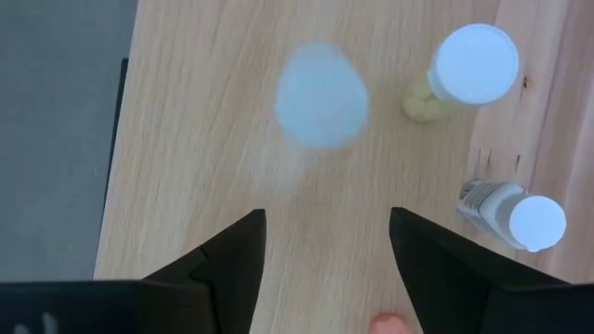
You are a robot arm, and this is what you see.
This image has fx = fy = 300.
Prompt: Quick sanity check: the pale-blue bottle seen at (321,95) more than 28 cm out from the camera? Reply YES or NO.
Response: NO.

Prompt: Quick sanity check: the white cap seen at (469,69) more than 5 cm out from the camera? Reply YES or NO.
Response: YES.

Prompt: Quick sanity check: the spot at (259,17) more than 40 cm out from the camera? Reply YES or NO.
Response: NO.

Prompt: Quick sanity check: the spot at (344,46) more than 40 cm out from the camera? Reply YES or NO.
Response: NO.

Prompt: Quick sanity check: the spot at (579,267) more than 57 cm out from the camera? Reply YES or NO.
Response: NO.

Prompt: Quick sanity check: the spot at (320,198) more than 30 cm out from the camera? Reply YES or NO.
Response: NO.

